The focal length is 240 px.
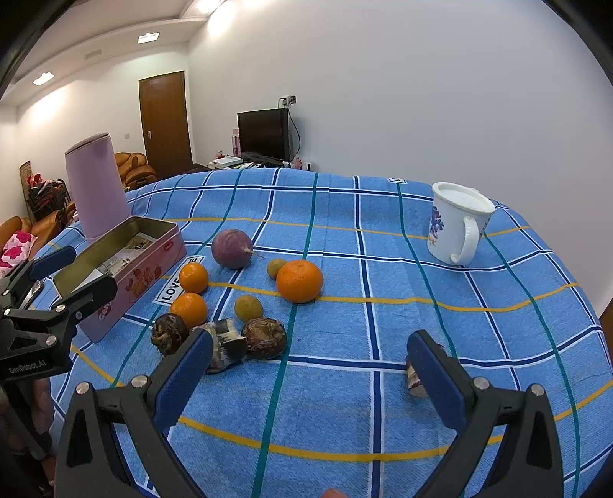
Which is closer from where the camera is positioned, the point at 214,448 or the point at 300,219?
the point at 214,448

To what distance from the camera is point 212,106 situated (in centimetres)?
257.6

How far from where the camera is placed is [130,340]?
188 mm

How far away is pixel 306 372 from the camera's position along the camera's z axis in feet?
0.58

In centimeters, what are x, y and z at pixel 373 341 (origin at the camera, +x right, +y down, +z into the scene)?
(5.8, 7.1, 20.0)

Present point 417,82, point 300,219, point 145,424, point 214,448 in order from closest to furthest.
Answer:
1. point 145,424
2. point 214,448
3. point 300,219
4. point 417,82

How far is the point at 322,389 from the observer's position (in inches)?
6.49

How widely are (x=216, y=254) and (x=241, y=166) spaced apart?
2032mm

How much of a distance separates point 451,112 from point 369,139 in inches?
22.01

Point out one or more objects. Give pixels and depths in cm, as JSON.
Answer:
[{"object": "tabletop", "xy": [383, 268], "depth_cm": 28.5}, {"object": "purple round fruit", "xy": [232, 249], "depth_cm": 26.4}]

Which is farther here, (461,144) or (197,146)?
(197,146)

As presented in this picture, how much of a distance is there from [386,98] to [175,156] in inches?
159.27

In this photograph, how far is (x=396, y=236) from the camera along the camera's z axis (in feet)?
1.17

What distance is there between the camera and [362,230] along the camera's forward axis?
369mm

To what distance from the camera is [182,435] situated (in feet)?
0.40

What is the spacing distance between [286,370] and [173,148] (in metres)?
4.71

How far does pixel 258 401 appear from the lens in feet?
0.51

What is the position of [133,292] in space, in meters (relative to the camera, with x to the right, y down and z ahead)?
(-0.219, 0.036, 0.232)
